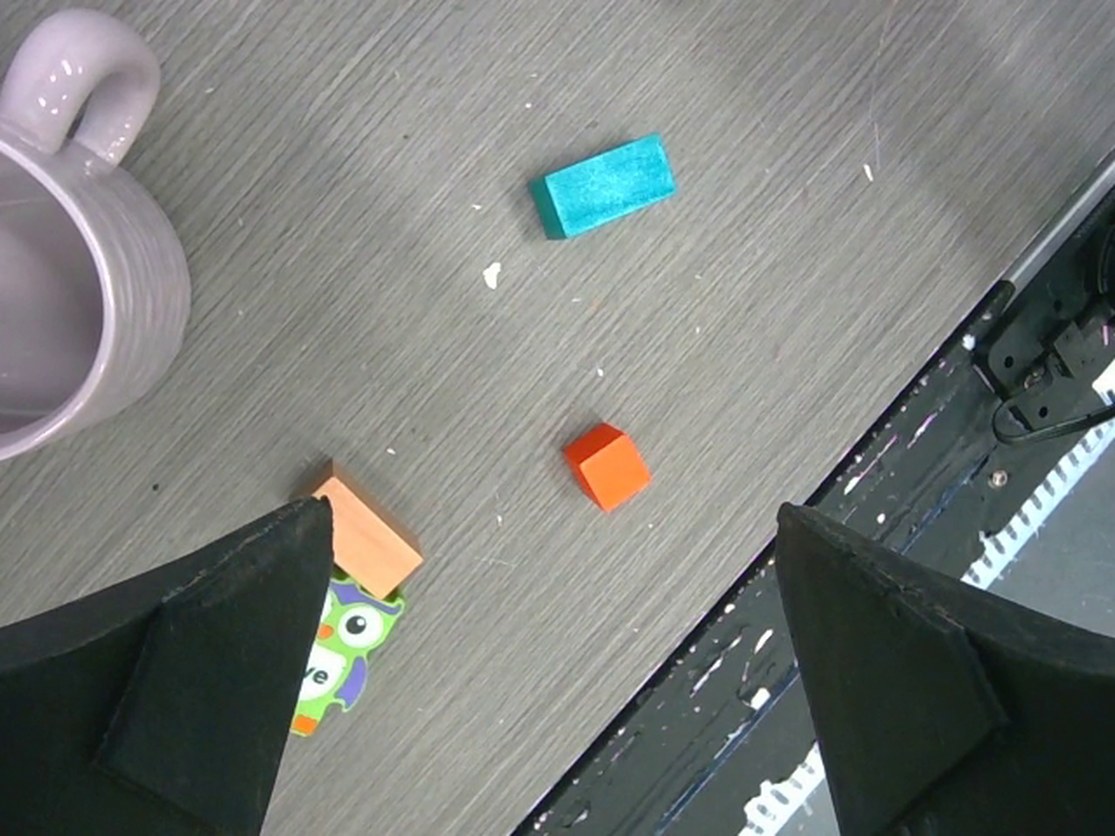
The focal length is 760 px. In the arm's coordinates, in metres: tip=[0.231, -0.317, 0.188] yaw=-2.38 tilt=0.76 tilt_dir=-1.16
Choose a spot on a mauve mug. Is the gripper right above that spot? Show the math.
Mauve mug: pixel (7, 279)
Where the gripper would land: (430, 399)
Error right in the picture: about -0.144 m
Error up in the picture: about 0.049 m
Picture right, in the arm's axes = (cos(yaw), sin(yaw)) = (cos(-2.38), sin(-2.38)) = (-0.724, -0.690)
Picture up, in the arm's axes = (-sin(yaw), cos(yaw)) = (0.690, -0.724)
Move = error right * picture right + error up * picture up = -0.144 * (-0.724, -0.690) + 0.049 * (0.690, -0.724) = (0.138, 0.064) m
Target = tip + move = (0.231, -0.317) + (0.138, 0.064) = (0.369, -0.253) m
Distance to move = sqrt(0.138^2 + 0.064^2) = 0.152 m
Lined up (within 0.02 m)? 0.152 >= 0.02, so no
